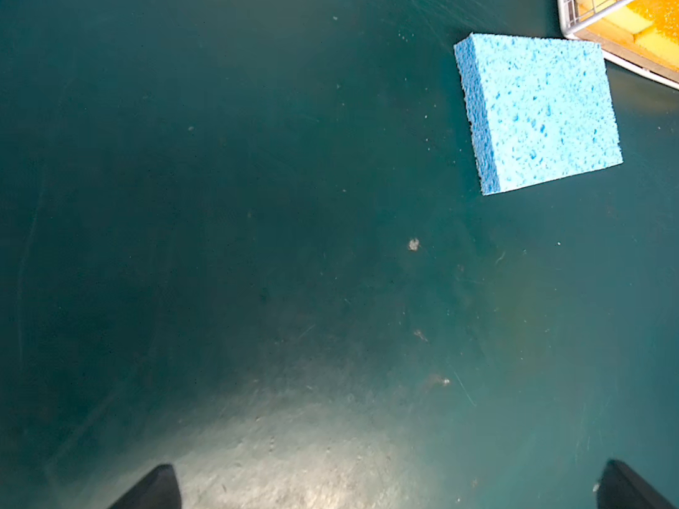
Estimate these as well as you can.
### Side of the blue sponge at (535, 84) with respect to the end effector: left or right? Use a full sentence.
Measured against the claw, the blue sponge at (535, 84) lies right.

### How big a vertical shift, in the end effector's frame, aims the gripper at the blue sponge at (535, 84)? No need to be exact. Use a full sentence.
The vertical component of the blue sponge at (535, 84)'s offset from the gripper axis, in the wrist image, is 2 inches up.

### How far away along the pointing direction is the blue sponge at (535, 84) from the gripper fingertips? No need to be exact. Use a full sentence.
Depth-wise, along the approach, the blue sponge at (535, 84) lies in front of the fingers by 7 inches.

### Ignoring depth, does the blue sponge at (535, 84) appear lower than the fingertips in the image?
No.

